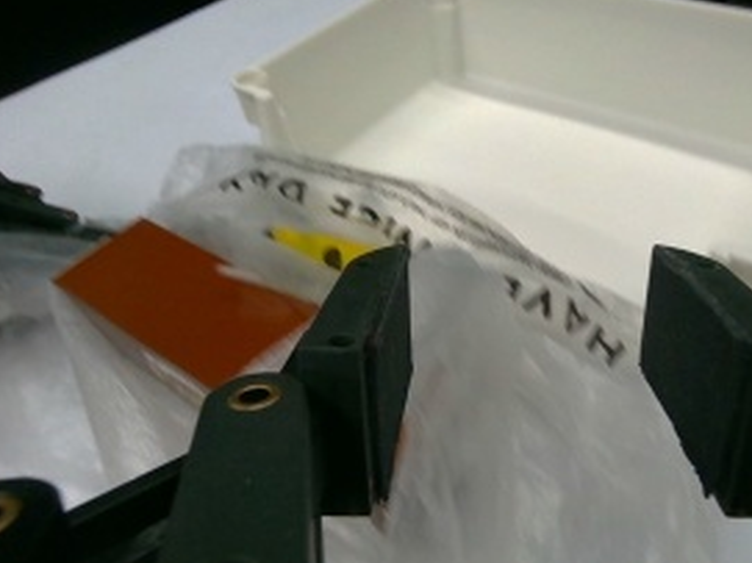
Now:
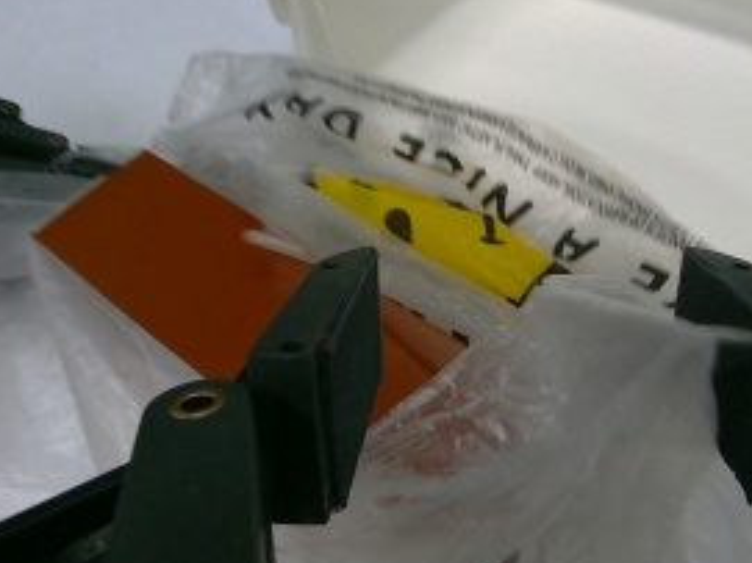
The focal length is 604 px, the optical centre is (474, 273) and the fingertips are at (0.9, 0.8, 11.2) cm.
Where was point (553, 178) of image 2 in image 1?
[444, 223]
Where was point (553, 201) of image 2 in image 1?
[444, 238]
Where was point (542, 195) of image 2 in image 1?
[436, 235]
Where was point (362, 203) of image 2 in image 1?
[307, 246]
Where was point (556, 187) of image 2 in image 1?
[446, 229]
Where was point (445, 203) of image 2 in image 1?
[367, 244]
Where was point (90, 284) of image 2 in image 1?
[97, 311]
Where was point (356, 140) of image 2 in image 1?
[303, 202]
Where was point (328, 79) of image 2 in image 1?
[284, 160]
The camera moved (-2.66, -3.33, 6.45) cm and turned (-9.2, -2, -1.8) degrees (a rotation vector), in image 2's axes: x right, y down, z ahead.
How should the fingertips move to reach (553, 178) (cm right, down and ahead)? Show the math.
In image 1: (444, 223)
Lens distortion: small
Corrected for the turn = (444, 223) rotated by (9.2, 2, 1.8) degrees = (468, 123)
Parallax in x = 468 − 553 = -85 px
Pixels from centre = 468 − 474 = -6 px
Depth = (focal length × move right − pixels from centre × move ahead) ÷ parallax = (604 × (-2.66) − (-6) × 6.45) ÷ (-85) = (-1606.64 − (-38.7)) ÷ (-85) = -1567.94 ÷ (-85) = 18.4 cm
Right of the camera = (x − centre x) × depth ÷ focal length = (553 − 474) × 18.4 ÷ 604 = 2.4 cm
Down from the camera = (y − centre y) × depth ÷ focal length = (178 − 273) × 18.4 ÷ 604 = -2.9 cm
From the fingertips = (right, down, depth) − fingertips = (2.4, -2.9, 18.4) − (0.9, 0.8, 11.2) = (1.5, -3.7, 7.2) cm
Would the fingertips close on that exact spot? no
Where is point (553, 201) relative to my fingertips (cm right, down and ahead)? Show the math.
In image 1: (444, 238)
Lens distortion: small
Corrected for the turn = (444, 238) rotated by (9.2, 2, 1.8) degrees = (467, 138)
Parallax in x = 467 − 553 = -86 px
Pixels from centre = 467 − 474 = -7 px
Depth = (focal length × move right − pixels from centre × move ahead) ÷ parallax = (604 × (-2.66) − (-7) × 6.45) ÷ (-86) = (-1606.64 − (-45.15)) ÷ (-86) = -1561.49 ÷ (-86) = 18.2 cm
Right of the camera = (x − centre x) × depth ÷ focal length = (553 − 474) × 18.2 ÷ 604 = 2.4 cm
Down from the camera = (y − centre y) × depth ÷ focal length = (201 − 273) × 18.2 ÷ 604 = -2.2 cm
From the fingertips = (right, down, depth) − fingertips = (2.4, -2.2, 18.2) − (0.9, 0.8, 11.2) = (1.5, -3.0, 7.0) cm
Would the fingertips close on that exact spot? no
